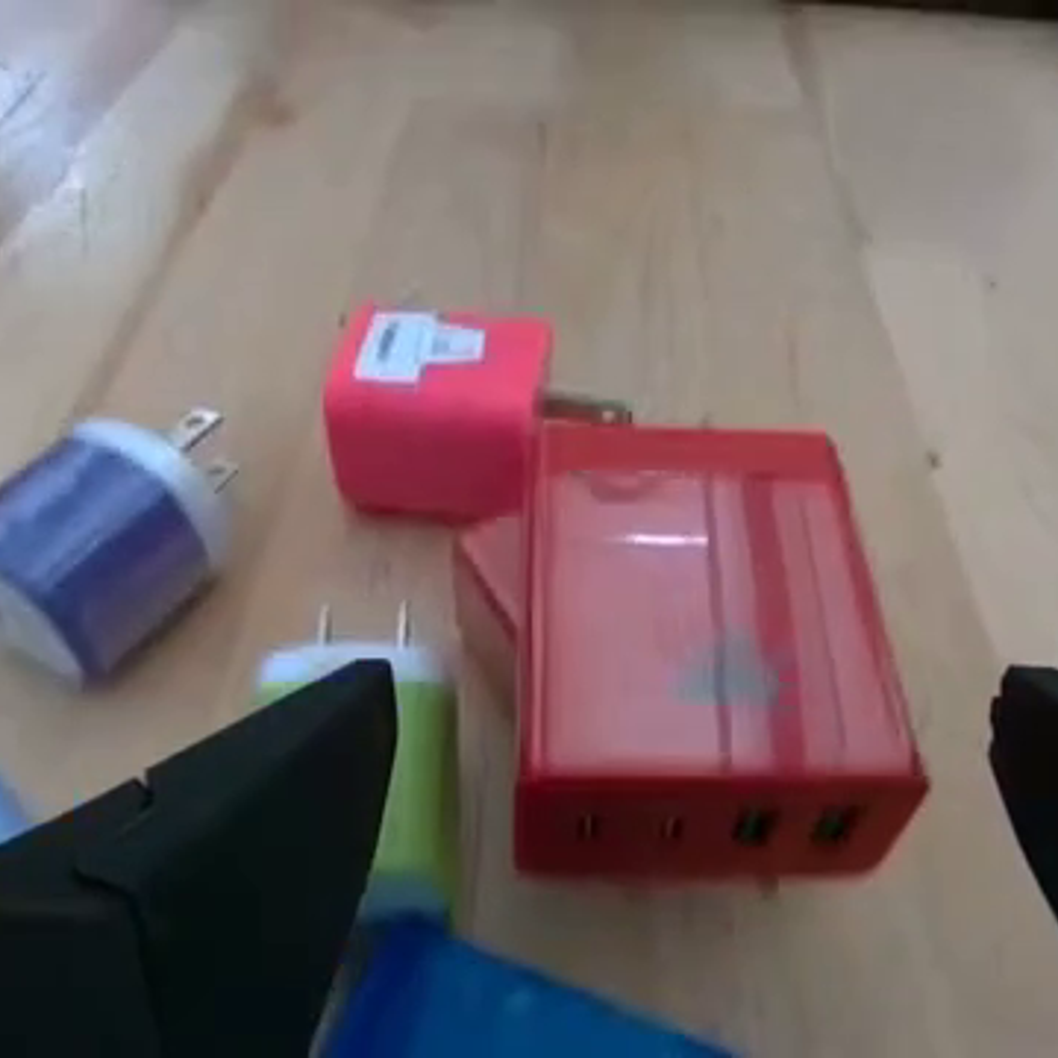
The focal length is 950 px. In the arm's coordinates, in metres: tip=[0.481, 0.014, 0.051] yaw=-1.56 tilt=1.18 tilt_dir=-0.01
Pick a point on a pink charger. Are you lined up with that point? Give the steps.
Pink charger: pixel (433, 412)
Going straight down, the gripper lands at: (686, 695)
Error right in the picture ≈ -0.040 m
Error up in the picture ≈ 0.075 m
Picture right, in the arm's axes = (cos(yaw), sin(yaw)) = (cos(-1.56), sin(-1.56)) = (0.011, -1.000)
Picture up, in the arm's axes = (-sin(yaw), cos(yaw)) = (1.000, 0.011)
Move = error right × picture right + error up × picture up = -0.040 × (0.011, -1.000) + 0.075 × (1.000, 0.011) = (0.075, 0.041) m
New position = tip + move = (0.481, 0.014) + (0.075, 0.041) = (0.556, 0.055) m
Distance to move = √(0.075² + 0.041²) = 0.085 m
Lined up (within 0.02 m)? 0.085 ≥ 0.02, so no
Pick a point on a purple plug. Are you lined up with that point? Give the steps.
Purple plug: pixel (86, 545)
Going straight down, the gripper lands at: (686, 695)
Error right in the picture ≈ -0.092 m
Error up in the picture ≈ 0.042 m
Picture right, in the arm's axes = (cos(yaw), sin(yaw)) = (cos(-1.56), sin(-1.56)) = (0.011, -1.000)
Picture up, in the arm's axes = (-sin(yaw), cos(yaw)) = (1.000, 0.011)
Move = error right × picture right + error up × picture up = -0.092 × (0.011, -1.000) + 0.042 × (1.000, 0.011) = (0.041, 0.092) m
New position = tip + move = (0.481, 0.014) + (0.041, 0.092) = (0.522, 0.106) m
Distance to move = √(0.041² + 0.092²) = 0.101 m
Lined up (within 0.02 m)? 0.101 ≥ 0.02, so no
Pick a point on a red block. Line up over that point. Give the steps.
Red block: pixel (712, 648)
Going straight down, the gripper lands at: (686, 695)
Error right in the picture ≈ 0.003 m
Error up in the picture ≈ 0.007 m
Picture right, in the arm's axes = (cos(yaw), sin(yaw)) = (cos(-1.56), sin(-1.56)) = (0.011, -1.000)
Picture up, in the arm's axes = (-sin(yaw), cos(yaw)) = (1.000, 0.011)
Move = error right × picture right + error up × picture up = 0.003 × (0.011, -1.000) + 0.007 × (1.000, 0.011) = (0.007, -0.003) m
New position = tip + move = (0.481, 0.014) + (0.007, -0.003) = (0.488, 0.011) m
Distance to move = √(0.007² + (-0.003)²) = 0.008 m
Already lined up (within 0.02 m)? 0.008 < 0.02, so yes
